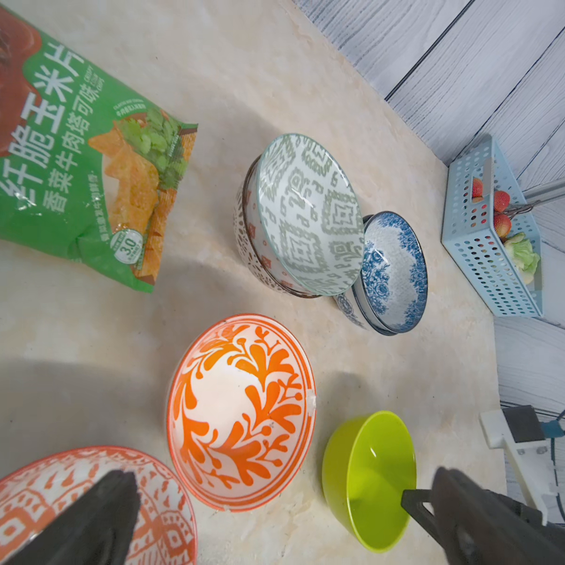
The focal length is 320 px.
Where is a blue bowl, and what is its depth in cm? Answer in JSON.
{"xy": [393, 271], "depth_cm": 36.2}
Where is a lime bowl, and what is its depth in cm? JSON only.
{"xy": [368, 457], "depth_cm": 32.7}
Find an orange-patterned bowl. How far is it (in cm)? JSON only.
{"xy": [242, 395], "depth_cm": 24.9}
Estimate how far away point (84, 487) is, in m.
0.177
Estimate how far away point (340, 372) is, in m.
0.347
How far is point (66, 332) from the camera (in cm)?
19.1
